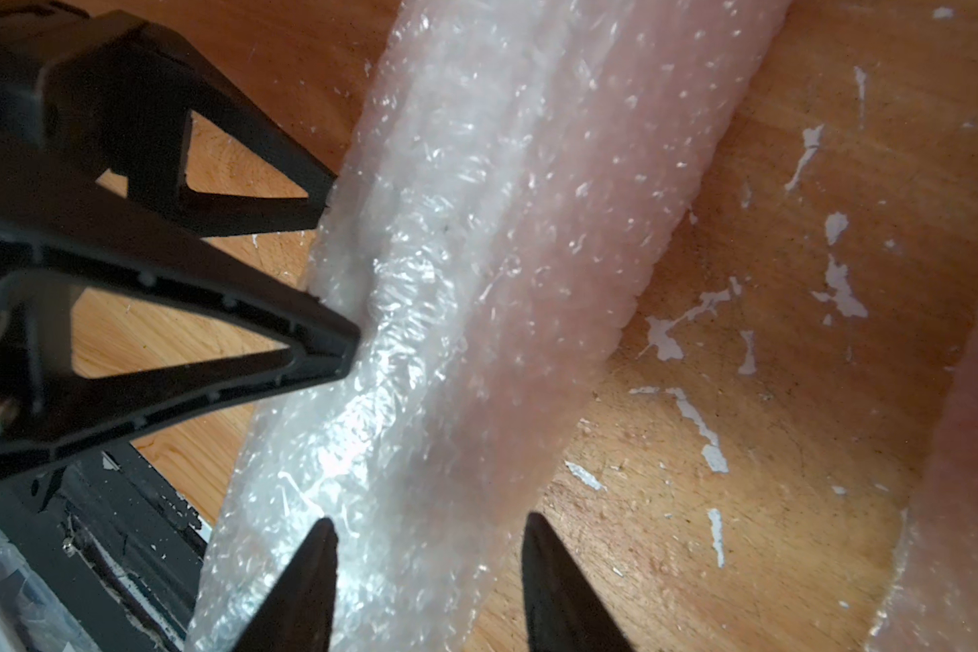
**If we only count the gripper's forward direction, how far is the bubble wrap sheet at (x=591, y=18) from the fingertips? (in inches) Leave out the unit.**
2.0

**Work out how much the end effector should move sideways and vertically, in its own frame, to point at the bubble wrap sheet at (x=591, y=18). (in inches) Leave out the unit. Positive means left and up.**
(-1.3, 3.6)

